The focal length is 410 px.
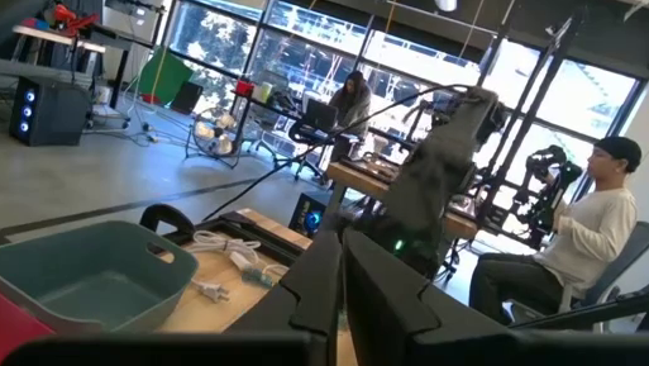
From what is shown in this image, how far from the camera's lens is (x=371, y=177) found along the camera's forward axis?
2126mm

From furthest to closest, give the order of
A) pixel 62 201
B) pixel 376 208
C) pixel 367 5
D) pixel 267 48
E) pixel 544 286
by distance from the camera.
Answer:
1. pixel 267 48
2. pixel 367 5
3. pixel 62 201
4. pixel 544 286
5. pixel 376 208

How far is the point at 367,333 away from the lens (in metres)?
0.08

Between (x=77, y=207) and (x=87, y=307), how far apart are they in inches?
95.68

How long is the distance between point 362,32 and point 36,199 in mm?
3651

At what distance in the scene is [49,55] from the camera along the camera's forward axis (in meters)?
3.45

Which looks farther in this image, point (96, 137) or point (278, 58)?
point (278, 58)

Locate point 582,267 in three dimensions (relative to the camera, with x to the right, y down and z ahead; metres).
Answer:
(1.223, 0.402, 1.990)

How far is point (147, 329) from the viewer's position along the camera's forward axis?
469mm

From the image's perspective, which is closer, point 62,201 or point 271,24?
point 62,201

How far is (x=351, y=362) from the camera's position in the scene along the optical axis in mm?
588

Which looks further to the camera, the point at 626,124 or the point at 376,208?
the point at 626,124

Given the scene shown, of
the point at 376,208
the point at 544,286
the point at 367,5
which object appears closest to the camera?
the point at 376,208

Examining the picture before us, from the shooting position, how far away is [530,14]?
162.84 inches

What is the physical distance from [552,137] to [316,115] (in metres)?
2.37

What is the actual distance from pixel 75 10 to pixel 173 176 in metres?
1.68

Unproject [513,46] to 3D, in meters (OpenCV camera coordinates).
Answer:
(1.897, -1.382, 4.200)

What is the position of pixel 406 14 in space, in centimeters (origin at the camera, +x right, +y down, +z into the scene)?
(89.5, -184.8, 451.8)

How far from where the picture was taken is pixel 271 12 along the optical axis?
5.02 m

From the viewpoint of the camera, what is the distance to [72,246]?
485 millimetres

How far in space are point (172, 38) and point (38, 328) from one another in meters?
5.79

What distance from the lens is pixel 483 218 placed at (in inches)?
84.27

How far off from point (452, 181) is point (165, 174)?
3.58m
